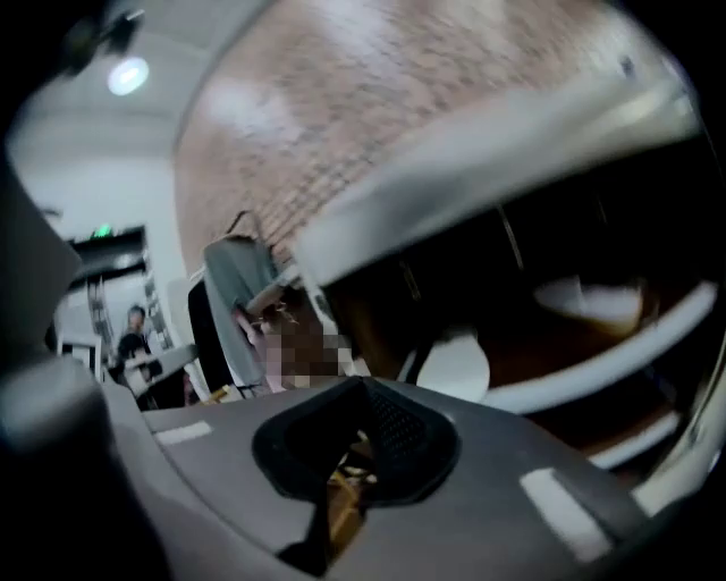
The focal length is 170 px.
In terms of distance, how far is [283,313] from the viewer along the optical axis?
0.301 meters

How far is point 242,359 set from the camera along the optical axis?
0.431 metres

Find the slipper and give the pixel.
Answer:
(455, 369)

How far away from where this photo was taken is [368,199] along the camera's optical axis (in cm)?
15.9

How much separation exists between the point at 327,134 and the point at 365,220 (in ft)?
2.640

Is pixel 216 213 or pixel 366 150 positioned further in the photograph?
pixel 216 213

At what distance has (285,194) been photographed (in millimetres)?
785

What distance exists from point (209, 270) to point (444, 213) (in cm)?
65.8

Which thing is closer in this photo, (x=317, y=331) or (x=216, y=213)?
(x=317, y=331)

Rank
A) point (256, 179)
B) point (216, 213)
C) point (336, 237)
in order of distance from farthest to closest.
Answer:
point (216, 213), point (256, 179), point (336, 237)

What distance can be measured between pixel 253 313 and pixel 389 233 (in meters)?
0.344

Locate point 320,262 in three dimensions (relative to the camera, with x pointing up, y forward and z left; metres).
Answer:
(0.033, 0.208, 0.055)

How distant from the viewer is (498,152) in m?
0.095

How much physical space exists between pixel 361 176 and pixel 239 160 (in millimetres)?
1024

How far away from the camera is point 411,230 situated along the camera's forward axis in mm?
149

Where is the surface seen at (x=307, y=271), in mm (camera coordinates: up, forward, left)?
(24, 223, 77)

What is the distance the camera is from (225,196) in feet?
3.368

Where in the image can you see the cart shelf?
(590, 352)

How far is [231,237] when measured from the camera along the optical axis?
0.600 meters
